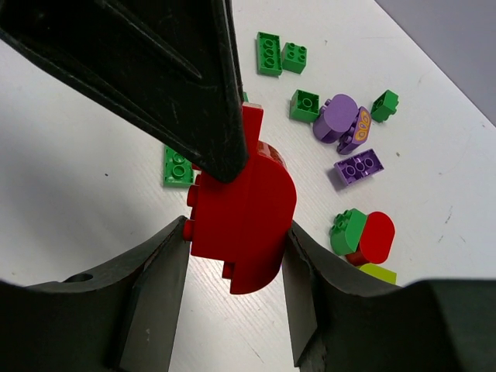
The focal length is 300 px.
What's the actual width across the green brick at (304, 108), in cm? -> 3.6 centimetres
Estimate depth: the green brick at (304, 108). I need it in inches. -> 15.4 inches
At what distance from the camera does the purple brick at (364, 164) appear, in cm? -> 38.4 centimetres
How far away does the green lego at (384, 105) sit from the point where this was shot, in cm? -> 41.6 centimetres
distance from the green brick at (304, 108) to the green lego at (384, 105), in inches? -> 4.7 inches
